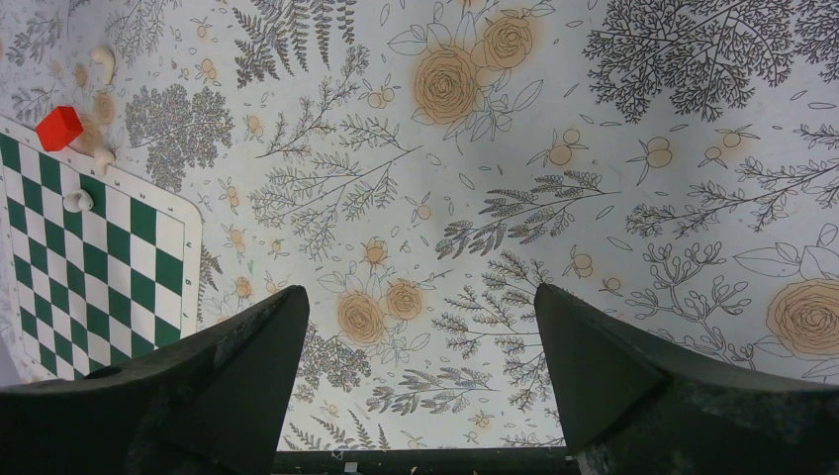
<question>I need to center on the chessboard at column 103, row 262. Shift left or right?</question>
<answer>Left.</answer>
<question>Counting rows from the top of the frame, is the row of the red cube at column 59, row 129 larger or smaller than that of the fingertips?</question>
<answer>Smaller.</answer>
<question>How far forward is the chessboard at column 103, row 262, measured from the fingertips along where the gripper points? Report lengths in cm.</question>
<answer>18.4 centimetres.</answer>
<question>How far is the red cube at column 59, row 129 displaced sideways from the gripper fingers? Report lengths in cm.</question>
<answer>34.4 centimetres to the left.</answer>
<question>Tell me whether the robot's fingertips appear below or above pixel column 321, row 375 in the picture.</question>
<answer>Above.</answer>
